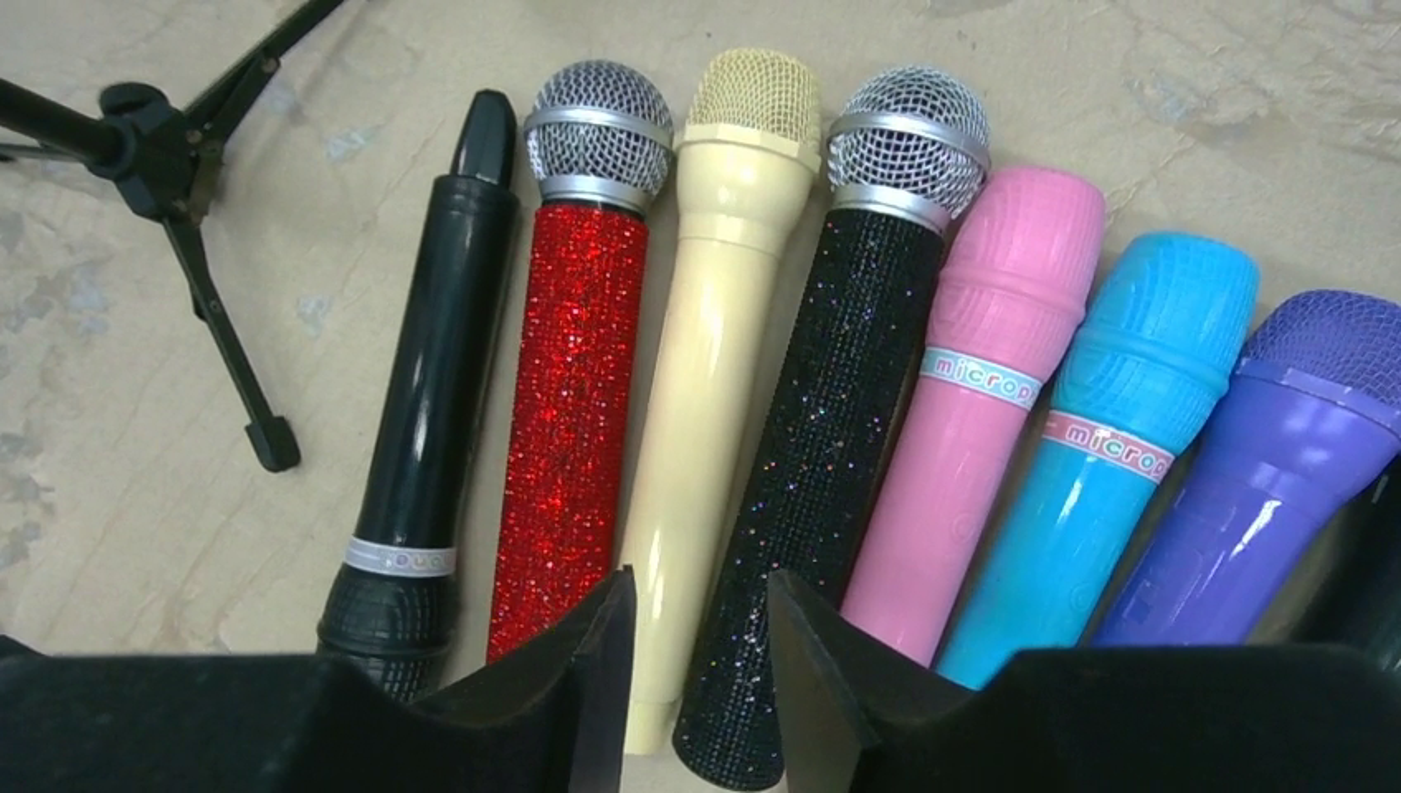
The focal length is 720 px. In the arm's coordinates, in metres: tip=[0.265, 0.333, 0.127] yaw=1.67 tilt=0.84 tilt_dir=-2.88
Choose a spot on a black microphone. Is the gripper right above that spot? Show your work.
Black microphone: at (392, 603)
Going straight down, the gripper lands at: (750, 541)
Error right in the image ≈ -0.120 m
Error up in the image ≈ -0.021 m
Image right, in the arm's axes = (cos(yaw), sin(yaw)) = (cos(1.67), sin(1.67)) = (-0.099, 0.995)
Image up, in the arm's axes = (-sin(yaw), cos(yaw)) = (-0.995, -0.099)
Move = error right · image right + error up · image up = -0.120 · (-0.099, 0.995) + (-0.021) · (-0.995, -0.099) = (0.033, -0.117) m
Target = tip + move = (0.265, 0.333) + (0.033, -0.117) = (0.298, 0.216) m
Length of the move = √(0.033² + (-0.117)²) = 0.122 m
Lined up (within 0.02 m)? 0.122 ≥ 0.02, so no
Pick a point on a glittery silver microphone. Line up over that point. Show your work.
Glittery silver microphone: at (907, 147)
Going straight down, the gripper lands at: (750, 541)
Error right in the image ≈ 0.051 m
Error up in the image ≈ 0.118 m
Image right, in the arm's axes = (cos(yaw), sin(yaw)) = (cos(1.67), sin(1.67)) = (-0.099, 0.995)
Image up, in the arm's axes = (-sin(yaw), cos(yaw)) = (-0.995, -0.099)
Move = error right · image right + error up · image up = 0.051 · (-0.099, 0.995) + 0.118 · (-0.995, -0.099) = (-0.122, 0.039) m
Target = tip + move = (0.265, 0.333) + (-0.122, 0.039) = (0.143, 0.372) m
Length of the move = √((-0.122)² + 0.039²) = 0.128 m
Lined up before the move (within 0.02 m)? 0.128 ≥ 0.02, so no
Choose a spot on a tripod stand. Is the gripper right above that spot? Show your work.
Tripod stand: at (147, 147)
Going straight down, the gripper lands at: (750, 541)
Error right in the image ≈ -0.216 m
Error up in the image ≈ 0.140 m
Image right, in the arm's axes = (cos(yaw), sin(yaw)) = (cos(1.67), sin(1.67)) = (-0.099, 0.995)
Image up, in the arm's axes = (-sin(yaw), cos(yaw)) = (-0.995, -0.099)
Move = error right · image right + error up · image up = -0.216 · (-0.099, 0.995) + 0.140 · (-0.995, -0.099) = (-0.118, -0.229) m
Target = tip + move = (0.265, 0.333) + (-0.118, -0.229) = (0.147, 0.104) m
Length of the move = √((-0.118)² + (-0.229)²) = 0.258 m
Lined up (within 0.02 m)? 0.258 ≥ 0.02, so no
